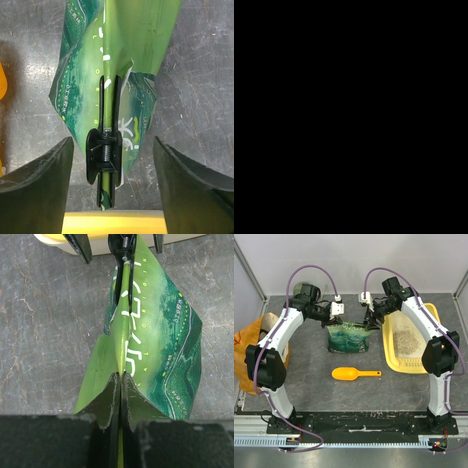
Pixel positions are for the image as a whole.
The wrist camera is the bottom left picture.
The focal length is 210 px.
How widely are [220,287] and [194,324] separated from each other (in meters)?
0.143

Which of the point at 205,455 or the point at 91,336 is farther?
the point at 91,336

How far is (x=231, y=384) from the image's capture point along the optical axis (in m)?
0.299

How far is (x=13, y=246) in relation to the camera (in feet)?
1.472

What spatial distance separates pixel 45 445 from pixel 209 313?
33.3cm

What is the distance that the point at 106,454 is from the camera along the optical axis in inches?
2.12

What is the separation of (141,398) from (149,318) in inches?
3.67

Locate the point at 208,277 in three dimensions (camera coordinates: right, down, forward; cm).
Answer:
(14.4, -11.6, 32.4)

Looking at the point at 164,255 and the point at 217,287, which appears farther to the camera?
the point at 164,255

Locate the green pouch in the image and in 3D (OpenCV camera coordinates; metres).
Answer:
(158, 346), at (0.036, -0.004, 0.182)

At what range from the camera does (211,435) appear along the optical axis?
1.24 inches

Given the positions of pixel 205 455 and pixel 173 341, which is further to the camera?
pixel 173 341

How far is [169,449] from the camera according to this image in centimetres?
3.0

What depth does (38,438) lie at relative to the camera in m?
0.032

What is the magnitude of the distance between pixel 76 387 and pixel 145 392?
0.219 m

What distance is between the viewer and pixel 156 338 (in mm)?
180

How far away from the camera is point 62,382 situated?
1.246 ft

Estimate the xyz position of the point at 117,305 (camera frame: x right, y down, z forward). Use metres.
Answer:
(0.001, -0.033, 0.155)
